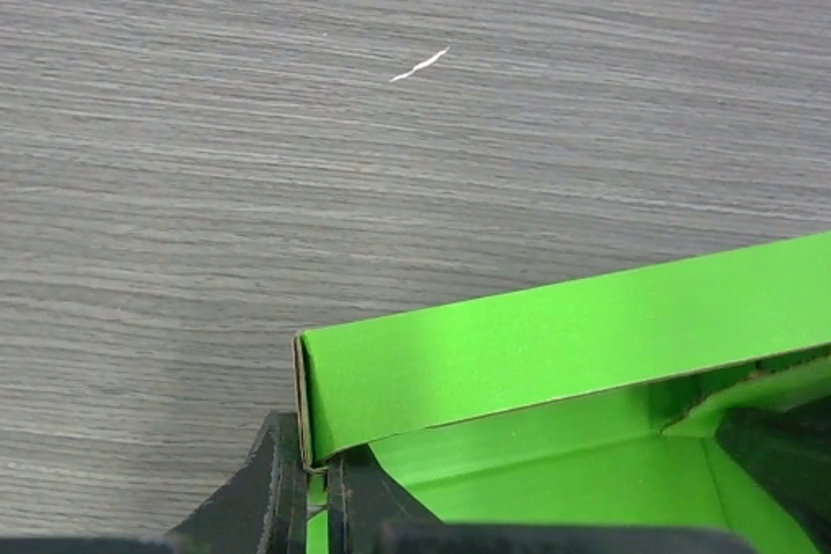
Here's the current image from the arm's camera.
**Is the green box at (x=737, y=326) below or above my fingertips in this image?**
In the image, the green box at (x=737, y=326) is above the fingertips.

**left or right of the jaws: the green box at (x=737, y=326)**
Going by the photo, right.

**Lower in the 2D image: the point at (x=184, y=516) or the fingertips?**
The point at (x=184, y=516) is lower in the 2D image.

